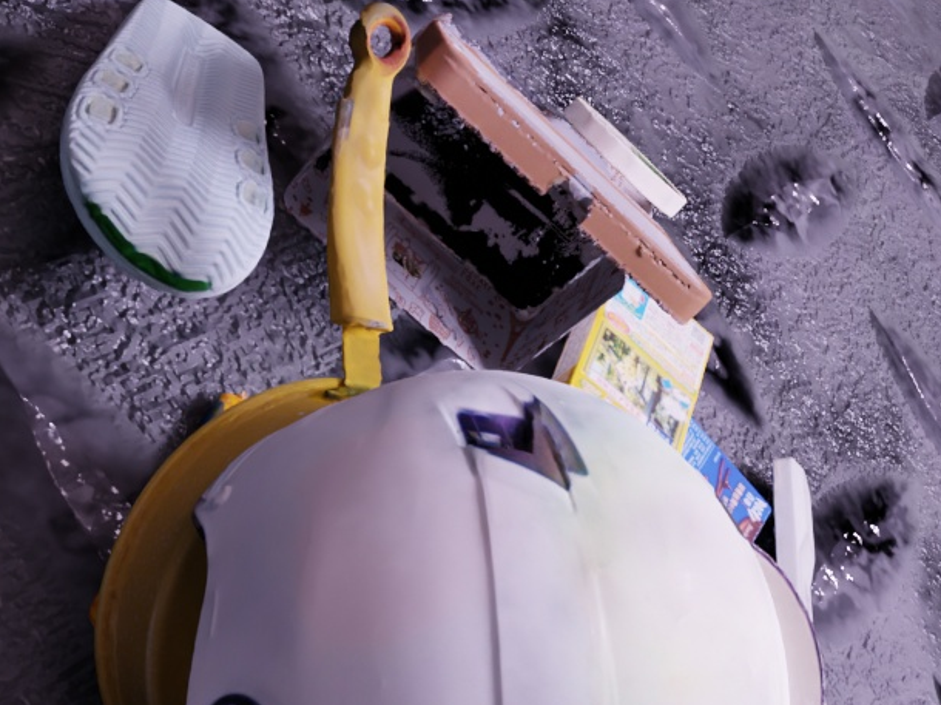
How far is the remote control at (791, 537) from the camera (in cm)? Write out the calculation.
Edge pixels: (795, 459), (802, 604)
Physical size across the view ≈ 9.8 cm
Size in pixels = √((802 − 795)² + (604 − 459)²) = 145 px
Focal length ≈ 1420 px
Distance = focal length × physical size / size in pixels = 1420 × 9.8 / 145 = 96.0 cm
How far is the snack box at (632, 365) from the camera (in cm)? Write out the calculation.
Edge pixels: (568, 334), (695, 408)
Physical size across the view ≈ 9.2 cm
Size in pixels = √((695 − 568)² + (408 − 334)²) = 147 px
Distance = focal length × physical size / size in pixels = 1420 × 9.2 / 147 = 88.9 cm
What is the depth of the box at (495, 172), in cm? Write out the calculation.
Edge pixels: (410, 50), (707, 303)
Physical size across the view ≈ 21.2 cm
Size in pixels = √((707 − 410)² + (303 − 50)²) = 390 px
Distance = focal length × physical size / size in pixels = 1420 × 21.2 / 390 = 77.2 cm
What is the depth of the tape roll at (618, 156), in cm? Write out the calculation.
Edge pixels: (569, 103), (677, 212)
Physical size across the view ≈ 8.7 cm
Size in pixels = √((677 − 569)² + (212 − 103)²) = 153 px
Distance = focal length × physical size / size in pixels = 1420 × 8.7 / 153 = 80.7 cm
